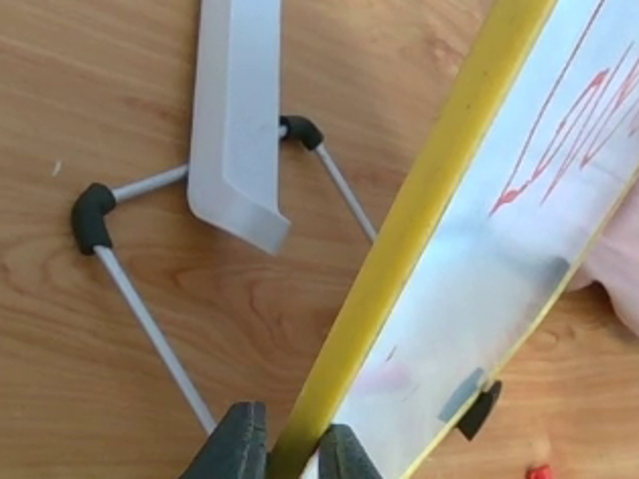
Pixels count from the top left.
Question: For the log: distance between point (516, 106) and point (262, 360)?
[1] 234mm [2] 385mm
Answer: 1

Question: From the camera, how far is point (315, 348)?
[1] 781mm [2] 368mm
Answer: 2

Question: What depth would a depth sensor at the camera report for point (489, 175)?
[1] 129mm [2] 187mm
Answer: 1

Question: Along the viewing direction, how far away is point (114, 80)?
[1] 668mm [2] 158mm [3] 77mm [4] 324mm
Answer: 4

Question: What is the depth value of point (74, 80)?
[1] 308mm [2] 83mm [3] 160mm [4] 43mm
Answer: 1

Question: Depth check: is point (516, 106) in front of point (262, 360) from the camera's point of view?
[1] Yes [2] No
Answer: 1

